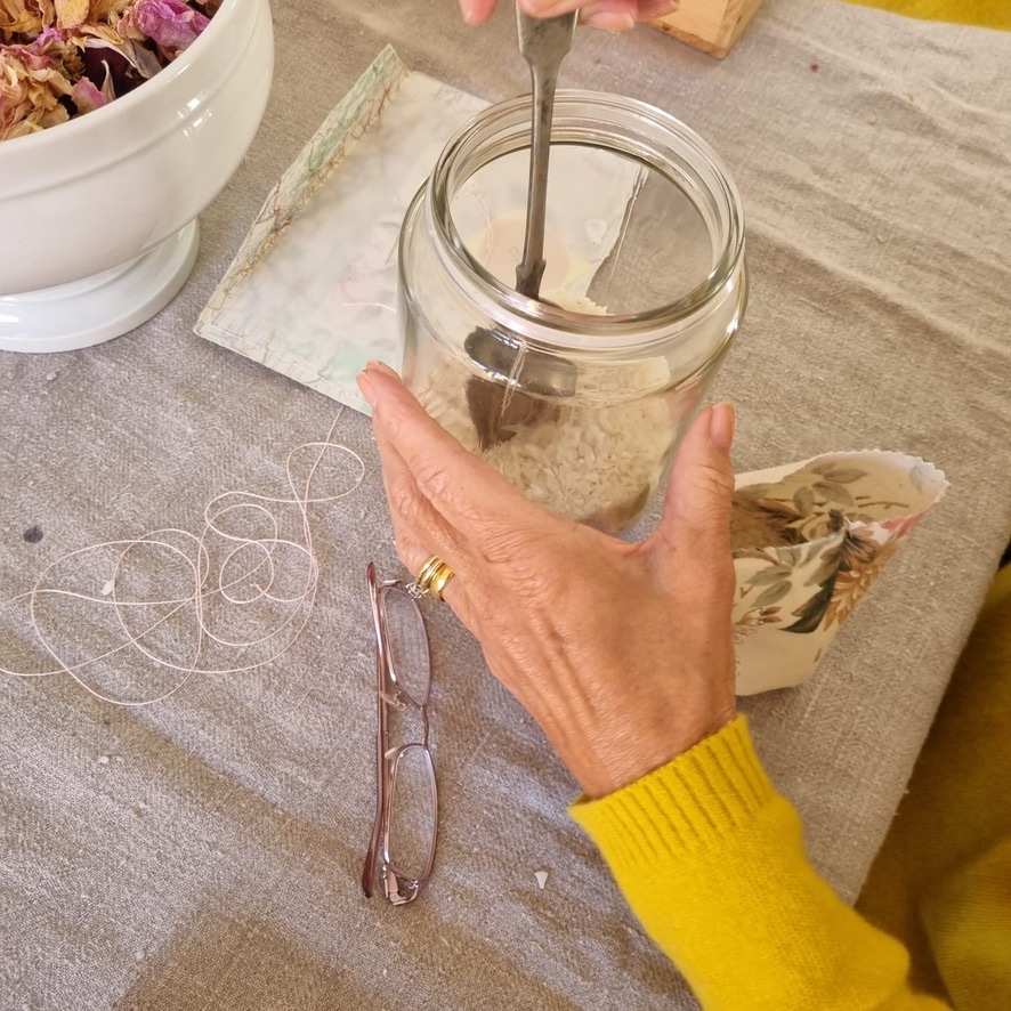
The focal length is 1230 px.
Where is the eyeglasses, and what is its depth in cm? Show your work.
Location: (399, 746)
Edge pixels: (399, 582), (403, 904)
Apparent size = √((403 - 399)² + (904 - 582)²) = 322 px
Physical size ≈ 12.8 cm
Depth = focal length × physical size / apparent size = 1230 × 12.8 / 322 = 48.9 cm
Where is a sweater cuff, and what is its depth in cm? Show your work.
Location: (679, 801)
Edge pixels: (595, 842), (759, 762)
Apparent size = √((759 - 595)² + (842 - 762)²) = 182 px
Physical size ≈ 6.2 cm
Depth = focal length × physical size / apparent size = 1230 × 6.2 / 182 = 41.9 cm
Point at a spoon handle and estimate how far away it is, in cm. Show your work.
Location: (543, 81)
Edge pixels: (530, 296), (548, 17)
Apparent size = √((548 - 530)² + (296 - 17)²) = 280 px
Physical size ≈ 9.1 cm
Depth = focal length × physical size / apparent size = 1230 × 9.1 / 280 = 40.0 cm
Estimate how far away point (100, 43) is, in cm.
46.0
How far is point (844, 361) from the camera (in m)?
0.593
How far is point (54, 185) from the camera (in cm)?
43.1
